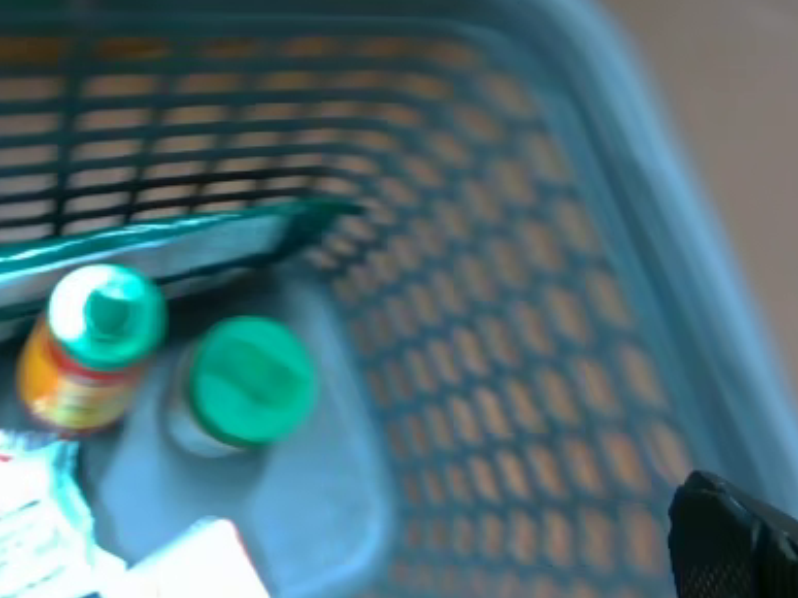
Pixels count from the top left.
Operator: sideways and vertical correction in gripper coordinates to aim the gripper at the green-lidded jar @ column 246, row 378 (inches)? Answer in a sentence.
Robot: In the gripper's frame, pointing the fingers straight at the green-lidded jar @ column 246, row 378 calls for a shift of 1.5 in left and 4.9 in down.
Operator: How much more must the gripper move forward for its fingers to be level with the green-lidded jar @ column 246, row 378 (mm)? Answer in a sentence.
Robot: Projected onto the approach axis, the distance from the fingertips to the green-lidded jar @ column 246, row 378 comes to 213 mm.
